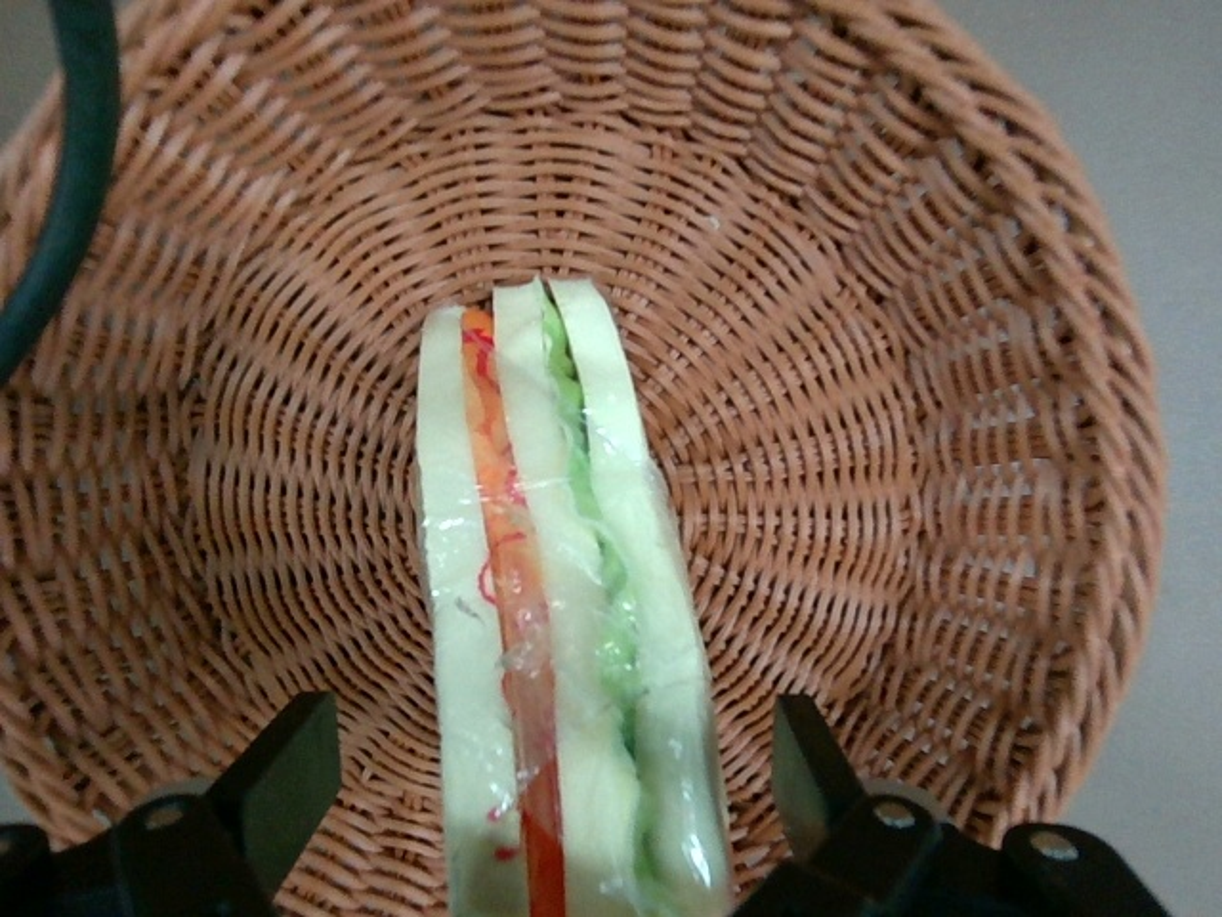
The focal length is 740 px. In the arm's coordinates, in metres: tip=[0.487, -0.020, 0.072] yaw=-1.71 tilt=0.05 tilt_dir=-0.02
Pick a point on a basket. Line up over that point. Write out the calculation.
Basket: at (846, 243)
Going straight down, the gripper lands at: (561, 705)
Error right in the image ~ 0.077 m
Error up in the image ~ 0.109 m
Image right, in the arm's axes = (cos(yaw), sin(yaw)) = (cos(-1.71), sin(-1.71)) = (-0.139, -0.990)
Image up, in the arm's axes = (-sin(yaw), cos(yaw)) = (0.990, -0.139)
Move = error right * image right + error up * image up = 0.077 * (-0.139, -0.990) + 0.109 * (0.990, -0.139) = (0.097, -0.091) m
Goal = tip + move = (0.487, -0.020) + (0.097, -0.091) = (0.584, -0.111) m
Distance to move = sqrt(0.097**2 + (-0.091)**2) = 0.133 m
Lined up to begin with (within 0.02 m)? 0.133 >= 0.02, so no
